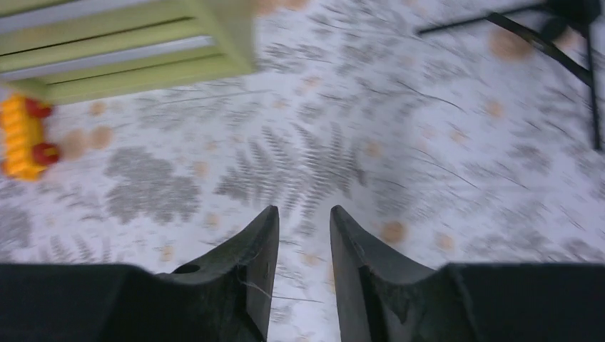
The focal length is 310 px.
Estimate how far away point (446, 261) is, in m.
0.271
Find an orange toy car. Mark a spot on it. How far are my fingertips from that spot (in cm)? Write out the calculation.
Where the fingertips would meet: at (303, 212), depth ≈ 14.9 cm
Orange toy car: at (30, 153), depth ≈ 35.5 cm
Forward = object depth − fingertip depth = 35.5 − 14.9 = 20.6 cm
Right of the fingertips ≈ -31.9 cm
Down from the fingertips ≈ -4.3 cm
Distance = √(forward² + right² + down²) = √(20.6² + (-31.9)² + (-4.3)²) = 38.2 cm
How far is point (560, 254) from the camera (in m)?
0.254
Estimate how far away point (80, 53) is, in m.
0.293
